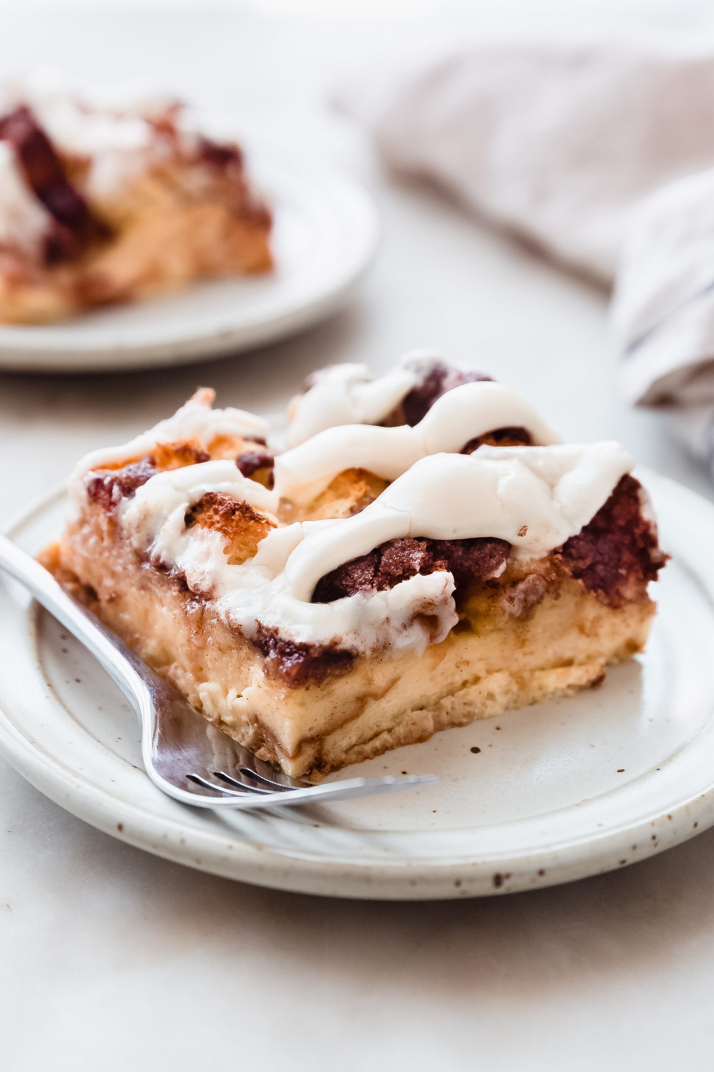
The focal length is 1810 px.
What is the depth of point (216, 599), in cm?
29.3
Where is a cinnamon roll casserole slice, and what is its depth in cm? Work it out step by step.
Pixel: (365, 561)
Edges: (44, 561), (666, 556)
Size in pixels = √((666 - 44)² + (561 - 556)²) = 622 px
Actual size ≈ 10.5 cm
Distance from the camera = focal length × actual size / size in pixels = 1810 × 10.5 / 622 = 30.6 cm
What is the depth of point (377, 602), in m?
0.287
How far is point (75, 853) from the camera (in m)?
0.286
